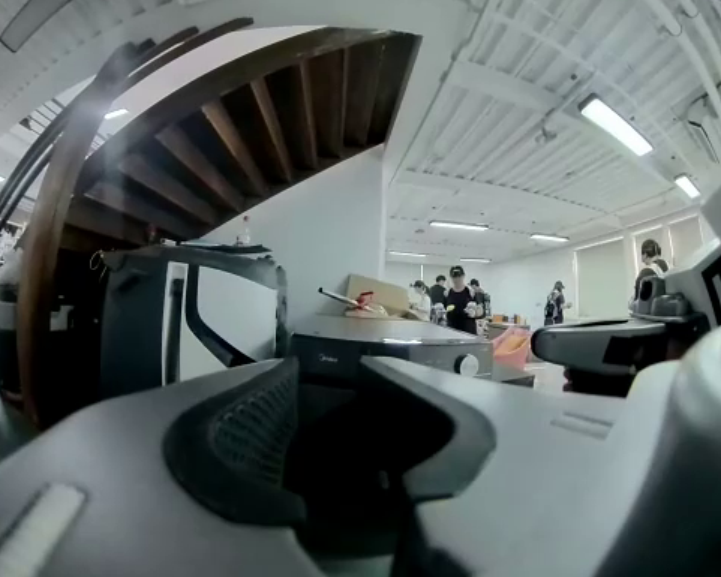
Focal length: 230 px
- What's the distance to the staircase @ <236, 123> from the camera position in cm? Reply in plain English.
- 104.3 cm, roughly.
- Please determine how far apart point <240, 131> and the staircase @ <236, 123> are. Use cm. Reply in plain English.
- Estimated: 7.8 cm.
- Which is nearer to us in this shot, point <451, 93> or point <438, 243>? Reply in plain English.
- Should be point <451, 93>.
